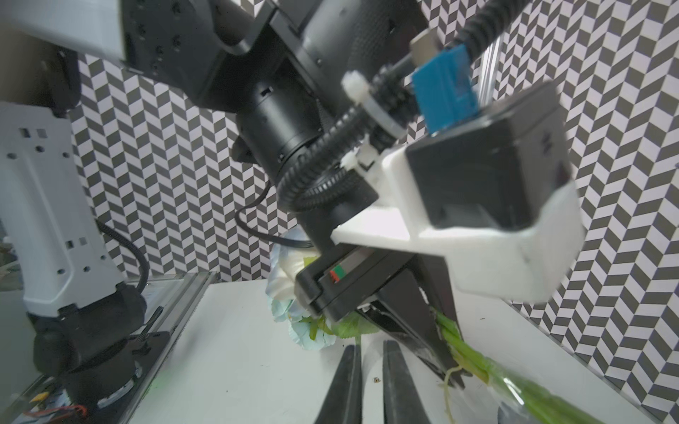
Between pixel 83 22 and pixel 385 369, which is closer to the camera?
pixel 385 369

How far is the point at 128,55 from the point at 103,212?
0.593 m

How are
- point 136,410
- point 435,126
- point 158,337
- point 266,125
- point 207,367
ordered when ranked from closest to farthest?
point 435,126
point 266,125
point 136,410
point 207,367
point 158,337

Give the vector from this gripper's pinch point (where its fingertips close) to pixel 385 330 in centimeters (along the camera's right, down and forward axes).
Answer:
(1.8, 1.5, 5.8)

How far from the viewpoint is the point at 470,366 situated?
0.112 metres

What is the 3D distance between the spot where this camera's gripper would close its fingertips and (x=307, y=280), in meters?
0.036

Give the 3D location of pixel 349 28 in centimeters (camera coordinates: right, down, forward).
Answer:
(-0.3, -8.7, 11.4)

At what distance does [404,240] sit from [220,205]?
594 mm

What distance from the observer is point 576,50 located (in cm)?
43.2

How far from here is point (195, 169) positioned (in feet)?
1.748

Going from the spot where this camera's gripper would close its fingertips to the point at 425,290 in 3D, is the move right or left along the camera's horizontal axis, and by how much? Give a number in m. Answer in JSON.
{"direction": "right", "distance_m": 0.038}

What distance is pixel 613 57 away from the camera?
0.384 metres

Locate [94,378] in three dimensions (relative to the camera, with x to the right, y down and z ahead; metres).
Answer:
(-0.334, 0.187, 0.302)

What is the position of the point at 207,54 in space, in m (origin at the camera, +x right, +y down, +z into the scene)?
(-0.078, -0.081, 0.124)

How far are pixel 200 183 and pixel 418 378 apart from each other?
57.8 centimetres

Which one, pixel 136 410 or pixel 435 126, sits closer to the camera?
pixel 435 126

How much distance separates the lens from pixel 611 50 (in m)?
0.385

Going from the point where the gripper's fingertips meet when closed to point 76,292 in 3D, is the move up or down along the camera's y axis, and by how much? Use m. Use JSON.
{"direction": "down", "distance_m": 0.026}

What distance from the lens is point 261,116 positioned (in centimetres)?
13.8

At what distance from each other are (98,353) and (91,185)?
405 mm

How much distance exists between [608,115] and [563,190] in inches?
20.45

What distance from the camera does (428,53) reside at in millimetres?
62

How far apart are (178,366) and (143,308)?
4.14 inches

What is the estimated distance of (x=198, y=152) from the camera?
522mm

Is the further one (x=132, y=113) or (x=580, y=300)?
(x=132, y=113)

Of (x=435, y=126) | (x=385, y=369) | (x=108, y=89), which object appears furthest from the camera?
(x=108, y=89)

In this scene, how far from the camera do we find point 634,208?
0.365m
